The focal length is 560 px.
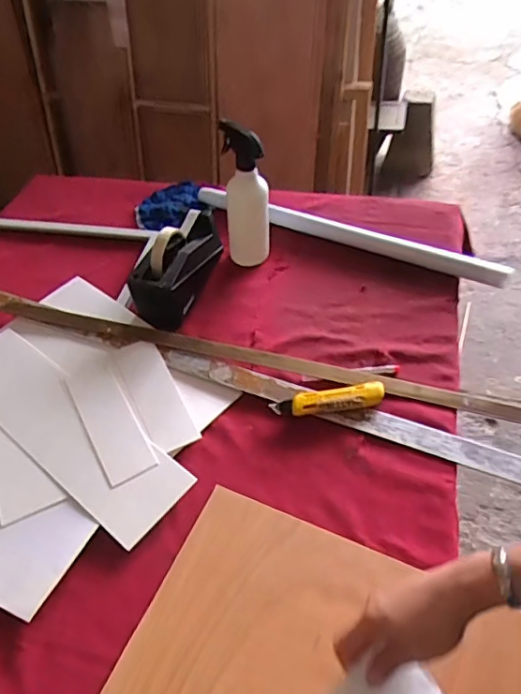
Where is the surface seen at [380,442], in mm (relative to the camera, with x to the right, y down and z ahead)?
(158, 126, 730)

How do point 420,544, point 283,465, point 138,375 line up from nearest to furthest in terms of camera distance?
point 420,544 < point 283,465 < point 138,375

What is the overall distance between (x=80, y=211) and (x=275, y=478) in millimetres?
747

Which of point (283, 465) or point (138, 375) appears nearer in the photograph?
point (283, 465)

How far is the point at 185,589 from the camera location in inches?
24.31

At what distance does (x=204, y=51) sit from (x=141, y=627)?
1.54m

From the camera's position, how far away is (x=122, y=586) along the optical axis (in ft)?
2.05

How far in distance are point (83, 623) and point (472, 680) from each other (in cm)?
40.3

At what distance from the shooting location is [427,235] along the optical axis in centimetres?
100.5

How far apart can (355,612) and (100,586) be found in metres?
0.29

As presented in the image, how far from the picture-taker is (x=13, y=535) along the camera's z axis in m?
0.66

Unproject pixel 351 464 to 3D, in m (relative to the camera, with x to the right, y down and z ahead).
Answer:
(0.117, 0.150, 0.709)

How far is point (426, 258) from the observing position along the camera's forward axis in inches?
36.56

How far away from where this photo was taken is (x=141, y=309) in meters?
0.89

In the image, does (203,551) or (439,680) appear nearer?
(439,680)

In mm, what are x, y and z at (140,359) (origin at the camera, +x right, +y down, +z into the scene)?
(-180, 18, 831)

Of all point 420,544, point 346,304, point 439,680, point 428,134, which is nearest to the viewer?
point 439,680

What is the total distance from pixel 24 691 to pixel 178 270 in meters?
0.58

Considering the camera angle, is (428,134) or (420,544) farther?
(428,134)

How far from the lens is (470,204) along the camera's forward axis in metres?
2.31

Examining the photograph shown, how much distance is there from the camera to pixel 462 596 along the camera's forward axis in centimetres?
46.8

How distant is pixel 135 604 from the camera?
0.61 m

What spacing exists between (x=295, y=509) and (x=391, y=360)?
0.892 ft
